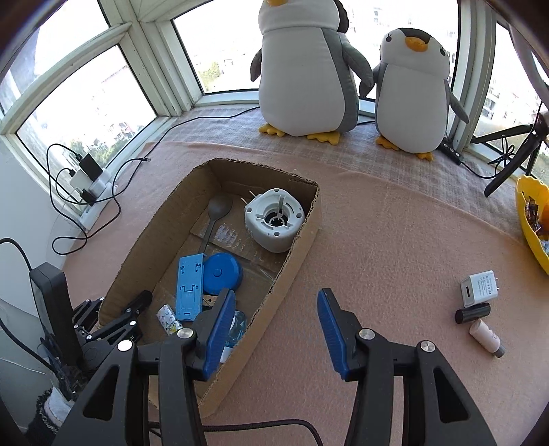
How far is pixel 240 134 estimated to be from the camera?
0.382m

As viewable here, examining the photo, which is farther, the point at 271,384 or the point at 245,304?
the point at 245,304

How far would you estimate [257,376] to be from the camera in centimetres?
17.9

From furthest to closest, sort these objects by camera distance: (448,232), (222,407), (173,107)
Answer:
(173,107)
(448,232)
(222,407)

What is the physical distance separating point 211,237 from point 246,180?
8.5cm

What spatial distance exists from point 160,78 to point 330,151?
1.704ft

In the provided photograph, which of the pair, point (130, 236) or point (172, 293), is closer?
point (172, 293)

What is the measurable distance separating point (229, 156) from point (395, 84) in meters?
0.295

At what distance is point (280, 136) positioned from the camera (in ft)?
1.148

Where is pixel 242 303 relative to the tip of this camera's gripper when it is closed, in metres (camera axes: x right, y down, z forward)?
(-0.036, 0.032, 0.085)

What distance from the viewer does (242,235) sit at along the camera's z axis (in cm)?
25.3

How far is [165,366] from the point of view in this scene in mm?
56

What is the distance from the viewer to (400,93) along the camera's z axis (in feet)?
0.681

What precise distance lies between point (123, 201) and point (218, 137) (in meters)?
0.249

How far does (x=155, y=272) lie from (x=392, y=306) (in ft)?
0.928

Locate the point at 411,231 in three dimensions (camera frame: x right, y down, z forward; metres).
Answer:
(0.165, -0.009, 0.220)

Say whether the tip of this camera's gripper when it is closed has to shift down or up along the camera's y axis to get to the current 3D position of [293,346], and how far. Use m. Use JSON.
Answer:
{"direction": "down", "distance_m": 0.070}

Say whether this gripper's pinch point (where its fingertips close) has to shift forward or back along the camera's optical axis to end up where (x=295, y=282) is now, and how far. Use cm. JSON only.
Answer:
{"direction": "forward", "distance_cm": 9.1}

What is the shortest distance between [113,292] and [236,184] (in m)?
0.214

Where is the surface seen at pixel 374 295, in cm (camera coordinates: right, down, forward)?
(10.2, 5.9, 19.6)

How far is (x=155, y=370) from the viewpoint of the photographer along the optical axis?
0.062 m

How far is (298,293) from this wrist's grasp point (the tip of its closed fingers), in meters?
0.090

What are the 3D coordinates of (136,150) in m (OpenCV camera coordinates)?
(-0.386, -0.244, 0.458)

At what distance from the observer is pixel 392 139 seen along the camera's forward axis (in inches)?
10.83

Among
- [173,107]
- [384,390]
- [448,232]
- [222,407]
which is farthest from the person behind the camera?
[173,107]

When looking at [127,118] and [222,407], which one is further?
[127,118]

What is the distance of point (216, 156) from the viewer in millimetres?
355
